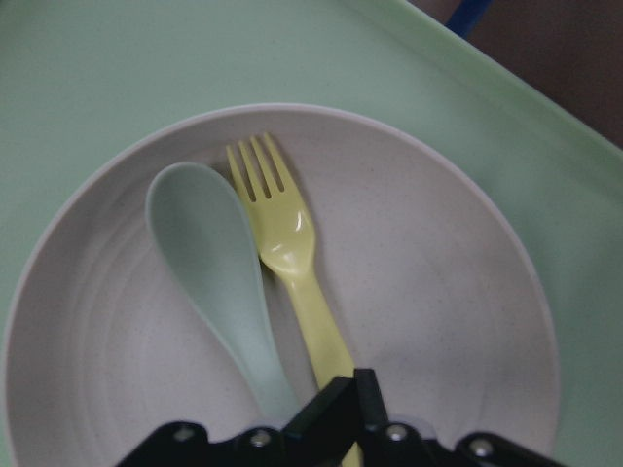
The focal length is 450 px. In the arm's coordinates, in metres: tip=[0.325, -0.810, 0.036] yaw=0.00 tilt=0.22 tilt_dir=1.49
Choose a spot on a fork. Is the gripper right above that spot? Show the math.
Fork: at (282, 224)
Spot straight below the gripper: (341, 380)
Offset right in the image ≈ -0.023 m
Offset up in the image ≈ 0.065 m
Image right, in the arm's axes = (cos(yaw), sin(yaw)) = (cos(0.00), sin(0.00)) = (1.000, 0.000)
Image up, in the arm's axes = (-sin(yaw), cos(yaw)) = (0.000, 1.000)
Move = offset right * image right + offset up * image up = -0.023 * (1.000, 0.000) + 0.065 * (0.000, 1.000) = (-0.023, 0.065) m
New position = tip + move = (0.325, -0.810) + (-0.023, 0.065) = (0.302, -0.745) m
Distance to move = sqrt((-0.023)^2 + 0.065^2) = 0.069 m
Lined up (within 0.02 m)? 0.069 >= 0.02, so no
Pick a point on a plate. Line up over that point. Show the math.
Plate: at (429, 281)
Spot straight below the gripper: (341, 380)
Offset right in the image ≈ 0.038 m
Offset up in the image ≈ 0.040 m
Image right, in the arm's axes = (cos(yaw), sin(yaw)) = (cos(0.00), sin(0.00)) = (1.000, 0.000)
Image up, in the arm's axes = (-sin(yaw), cos(yaw)) = (0.000, 1.000)
Move = offset right * image right + offset up * image up = 0.038 * (1.000, 0.000) + 0.040 * (0.000, 1.000) = (0.038, 0.040) m
New position = tip + move = (0.325, -0.810) + (0.038, 0.040) = (0.363, -0.770) m
Distance to move = sqrt(0.038^2 + 0.040^2) = 0.055 m
Lined up before the move (within 0.02 m)? 0.055 >= 0.02, so no
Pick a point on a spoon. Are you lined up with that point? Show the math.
Spoon: at (198, 223)
Spot straight below the gripper: (341, 380)
Offset right in the image ≈ -0.059 m
Offset up in the image ≈ 0.066 m
Image right, in the arm's axes = (cos(yaw), sin(yaw)) = (cos(0.00), sin(0.00)) = (1.000, 0.000)
Image up, in the arm's axes = (-sin(yaw), cos(yaw)) = (0.000, 1.000)
Move = offset right * image right + offset up * image up = -0.059 * (1.000, 0.000) + 0.066 * (0.000, 1.000) = (-0.059, 0.066) m
New position = tip + move = (0.325, -0.810) + (-0.059, 0.066) = (0.266, -0.744) m
Distance to move = sqrt((-0.059)^2 + 0.066^2) = 0.089 m
Lined up (within 0.02 m)? 0.089 >= 0.02, so no
